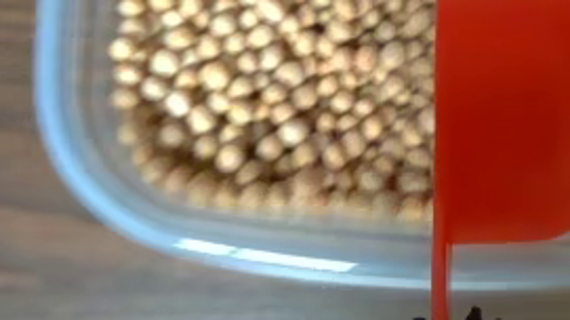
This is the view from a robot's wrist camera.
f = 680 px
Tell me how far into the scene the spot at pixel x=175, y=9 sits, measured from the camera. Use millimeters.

~177 mm

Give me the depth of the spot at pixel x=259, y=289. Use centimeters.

~23 cm

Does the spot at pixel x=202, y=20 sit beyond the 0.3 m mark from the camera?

no

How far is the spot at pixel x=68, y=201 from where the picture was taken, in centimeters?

~24 cm

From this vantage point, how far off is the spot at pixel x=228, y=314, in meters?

~0.23 m

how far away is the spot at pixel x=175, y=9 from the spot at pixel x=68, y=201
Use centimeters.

~9 cm

